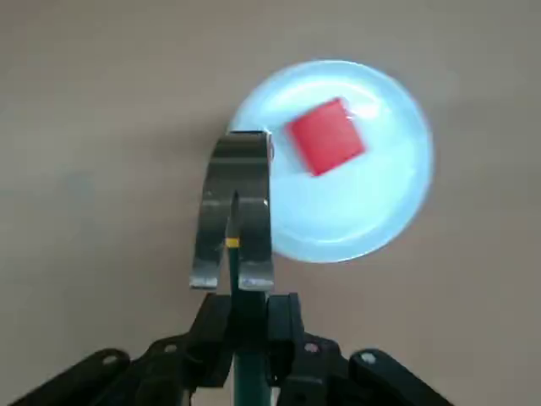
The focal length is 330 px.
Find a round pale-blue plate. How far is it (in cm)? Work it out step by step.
Pixel: (341, 215)
Edge pixels: (305, 62), (374, 250)
Apparent span = sqrt((374 - 305)^2 + (250 - 62)^2) = 200 px
Actual span ≈ 18.3 cm
Depth = focal length * actual span / apparent span = 330 * 18.3 / 200 = 30.2 cm
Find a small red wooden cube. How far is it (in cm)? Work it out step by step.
Pixel: (325, 137)
Edge pixels: (312, 110), (340, 163)
Apparent span = sqrt((340 - 312)^2 + (163 - 110)^2) = 60 px
Actual span ≈ 5.1 cm
Depth = focal length * actual span / apparent span = 330 * 5.1 / 60 = 28.0 cm
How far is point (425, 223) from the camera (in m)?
0.325
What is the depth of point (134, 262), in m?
0.353
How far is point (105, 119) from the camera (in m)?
0.317
